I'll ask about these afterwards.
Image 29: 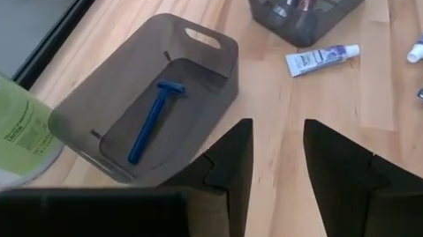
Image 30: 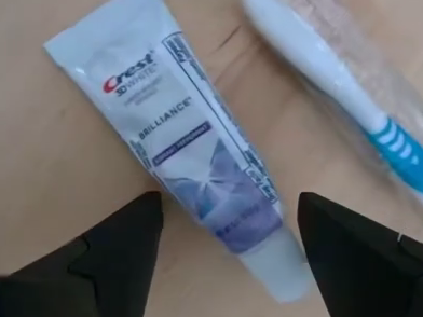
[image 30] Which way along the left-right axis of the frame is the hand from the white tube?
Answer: Right
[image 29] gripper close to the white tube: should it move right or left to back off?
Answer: Left
